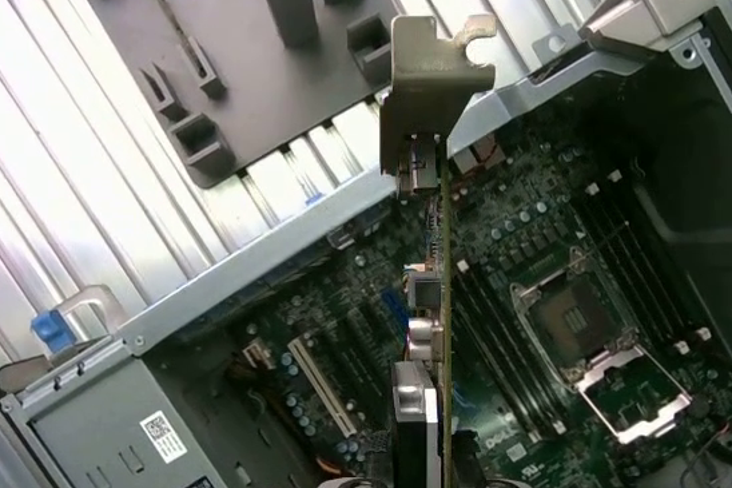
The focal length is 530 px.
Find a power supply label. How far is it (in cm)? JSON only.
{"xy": [163, 435], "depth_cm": 27.0}
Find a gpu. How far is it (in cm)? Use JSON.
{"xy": [417, 412], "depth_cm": 13.4}
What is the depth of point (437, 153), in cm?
14.1
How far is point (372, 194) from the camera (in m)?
0.26
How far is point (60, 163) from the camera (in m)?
0.42
